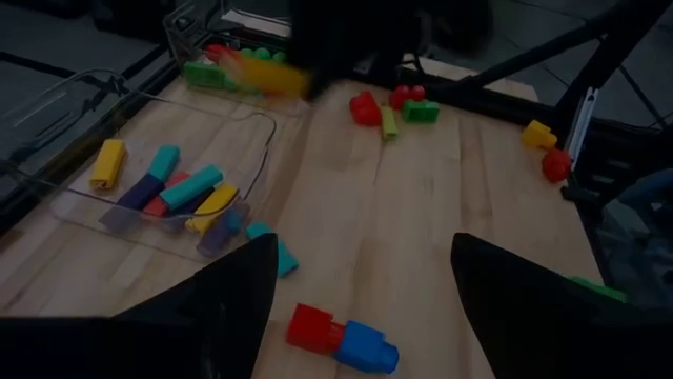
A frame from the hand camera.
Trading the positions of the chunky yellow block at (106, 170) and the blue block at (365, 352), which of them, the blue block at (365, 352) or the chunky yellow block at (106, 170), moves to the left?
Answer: the blue block
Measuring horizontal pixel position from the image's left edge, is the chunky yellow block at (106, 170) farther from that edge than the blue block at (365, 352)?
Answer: no
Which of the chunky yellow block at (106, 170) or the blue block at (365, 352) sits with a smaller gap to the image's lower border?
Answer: the blue block
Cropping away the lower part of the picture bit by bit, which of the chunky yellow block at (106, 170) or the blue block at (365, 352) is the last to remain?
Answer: the chunky yellow block
